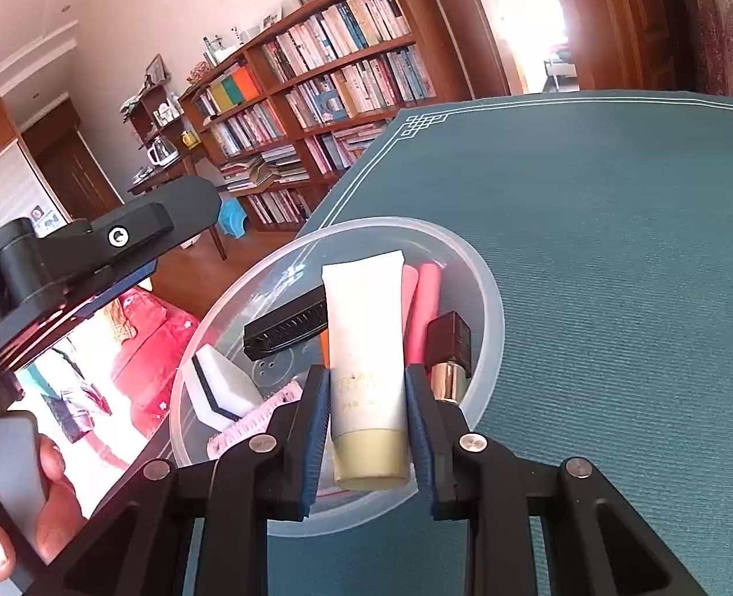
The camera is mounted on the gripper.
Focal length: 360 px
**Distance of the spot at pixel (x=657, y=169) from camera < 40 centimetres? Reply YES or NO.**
YES.

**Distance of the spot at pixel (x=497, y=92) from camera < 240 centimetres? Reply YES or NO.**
YES.

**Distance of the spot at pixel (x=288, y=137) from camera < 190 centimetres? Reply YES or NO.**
YES.

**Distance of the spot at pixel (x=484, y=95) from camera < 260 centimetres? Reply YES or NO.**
YES.

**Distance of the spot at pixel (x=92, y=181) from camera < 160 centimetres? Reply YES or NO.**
NO.

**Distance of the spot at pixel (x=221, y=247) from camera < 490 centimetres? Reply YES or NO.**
YES.

